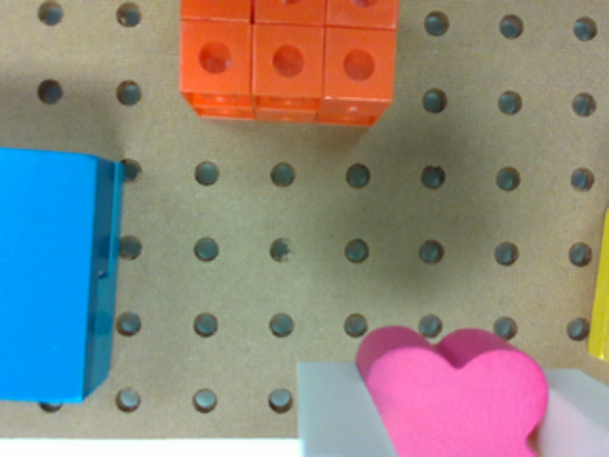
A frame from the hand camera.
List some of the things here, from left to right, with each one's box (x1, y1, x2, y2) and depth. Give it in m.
- blue box: [0, 149, 124, 404]; 0.164 m
- orange cube block: [179, 21, 251, 110]; 0.160 m
- orange cube block: [253, 25, 325, 114]; 0.160 m
- orange cube block: [318, 29, 396, 126]; 0.160 m

